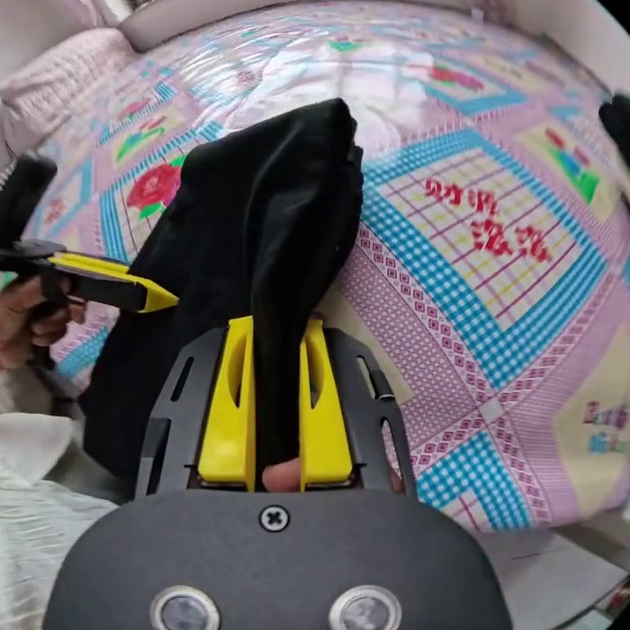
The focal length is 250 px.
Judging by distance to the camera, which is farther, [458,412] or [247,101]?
[247,101]

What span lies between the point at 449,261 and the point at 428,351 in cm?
8.8

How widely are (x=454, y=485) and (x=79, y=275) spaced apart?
1.221ft

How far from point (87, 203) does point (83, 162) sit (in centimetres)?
26.7

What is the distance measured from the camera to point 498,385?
7.41 inches

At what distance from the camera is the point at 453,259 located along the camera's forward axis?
22.2cm

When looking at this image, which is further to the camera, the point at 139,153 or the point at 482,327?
the point at 139,153

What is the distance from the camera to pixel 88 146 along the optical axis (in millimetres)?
453

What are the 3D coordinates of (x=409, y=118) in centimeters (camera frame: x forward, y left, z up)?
(28.5, -14.0, 27.2)

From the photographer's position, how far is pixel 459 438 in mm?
182

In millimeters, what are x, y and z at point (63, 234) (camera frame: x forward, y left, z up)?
(330, 493, 174)

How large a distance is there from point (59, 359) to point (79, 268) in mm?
221

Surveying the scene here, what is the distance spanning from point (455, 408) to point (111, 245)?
46.7cm

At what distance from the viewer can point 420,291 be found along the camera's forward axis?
218 millimetres

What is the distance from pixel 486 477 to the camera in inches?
6.60

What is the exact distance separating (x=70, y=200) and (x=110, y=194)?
0.192 m

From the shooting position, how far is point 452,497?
16.8 cm

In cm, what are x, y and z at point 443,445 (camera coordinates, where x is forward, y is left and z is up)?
(18.3, -11.1, -10.5)

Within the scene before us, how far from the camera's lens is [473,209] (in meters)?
0.234

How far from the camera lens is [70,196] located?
37.2 centimetres
